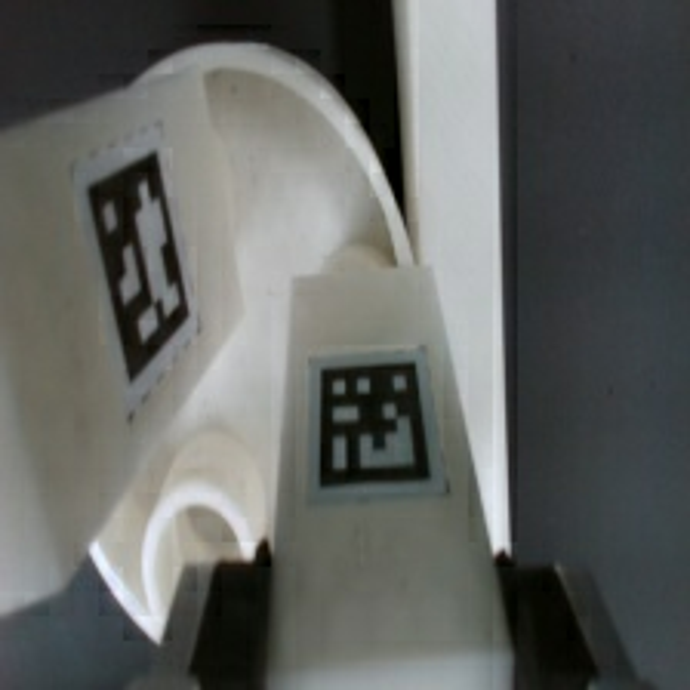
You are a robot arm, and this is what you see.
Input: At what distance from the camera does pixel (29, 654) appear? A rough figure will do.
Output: It's 18 cm away.
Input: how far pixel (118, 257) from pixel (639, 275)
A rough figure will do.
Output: 15 cm
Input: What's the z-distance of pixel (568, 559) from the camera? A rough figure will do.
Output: Its depth is about 18 cm.
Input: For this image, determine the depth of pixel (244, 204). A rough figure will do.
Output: Estimated at 14 cm.
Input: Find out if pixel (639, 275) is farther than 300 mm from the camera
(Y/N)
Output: N
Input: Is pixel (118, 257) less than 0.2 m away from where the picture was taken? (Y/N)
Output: Y
